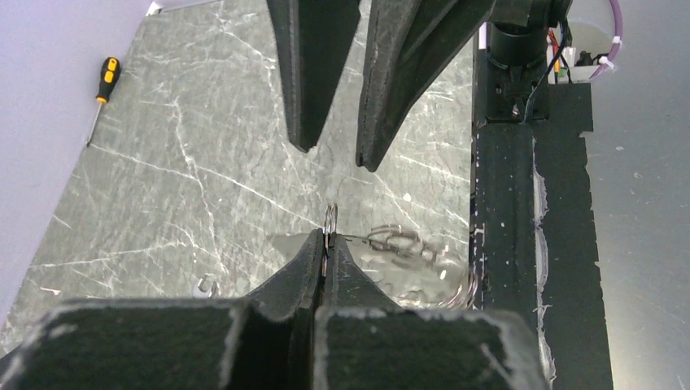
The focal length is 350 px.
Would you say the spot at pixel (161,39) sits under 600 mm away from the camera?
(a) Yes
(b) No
(b)

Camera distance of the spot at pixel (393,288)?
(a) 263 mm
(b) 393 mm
(b)

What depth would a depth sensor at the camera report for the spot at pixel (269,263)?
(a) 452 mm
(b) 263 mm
(a)

